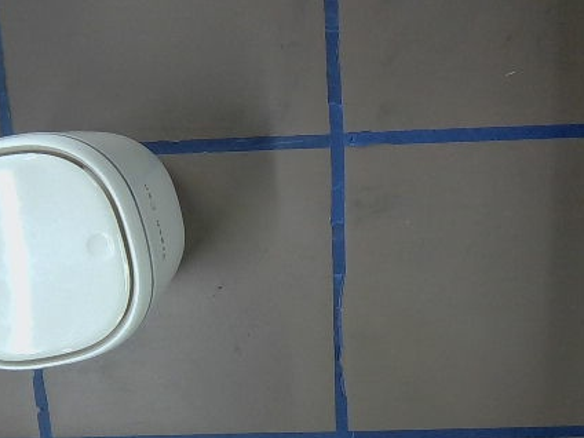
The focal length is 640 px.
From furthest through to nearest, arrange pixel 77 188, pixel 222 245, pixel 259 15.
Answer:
pixel 222 245 → pixel 259 15 → pixel 77 188

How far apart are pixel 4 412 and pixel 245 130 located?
1.006 feet

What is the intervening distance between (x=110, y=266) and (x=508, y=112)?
0.977ft

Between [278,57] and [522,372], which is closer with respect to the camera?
[278,57]

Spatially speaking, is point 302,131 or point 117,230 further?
point 302,131

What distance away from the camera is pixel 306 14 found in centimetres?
45.8

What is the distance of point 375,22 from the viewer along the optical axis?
1.497 ft

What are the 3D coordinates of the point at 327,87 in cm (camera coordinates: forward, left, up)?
(46.6, -2.6, 9.5)

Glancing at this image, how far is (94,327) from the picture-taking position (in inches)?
14.22

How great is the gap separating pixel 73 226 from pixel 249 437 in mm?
256

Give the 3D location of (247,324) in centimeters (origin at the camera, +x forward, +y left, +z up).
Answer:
(50.2, 3.5, -8.3)

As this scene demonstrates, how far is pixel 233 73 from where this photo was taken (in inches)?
18.39

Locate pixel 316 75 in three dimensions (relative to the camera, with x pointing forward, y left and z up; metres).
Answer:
(0.465, -0.018, 0.104)

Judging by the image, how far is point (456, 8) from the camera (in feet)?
1.481

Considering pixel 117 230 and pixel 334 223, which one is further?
pixel 334 223

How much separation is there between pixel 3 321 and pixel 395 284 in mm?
275

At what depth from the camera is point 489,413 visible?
50.4cm

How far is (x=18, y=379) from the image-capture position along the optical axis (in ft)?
1.697

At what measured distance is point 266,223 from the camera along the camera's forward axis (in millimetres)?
486

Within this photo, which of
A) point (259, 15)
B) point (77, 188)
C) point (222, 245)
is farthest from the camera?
point (222, 245)

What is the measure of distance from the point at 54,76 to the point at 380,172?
9.81 inches

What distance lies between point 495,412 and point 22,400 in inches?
15.15

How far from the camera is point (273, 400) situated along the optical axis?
51.2cm
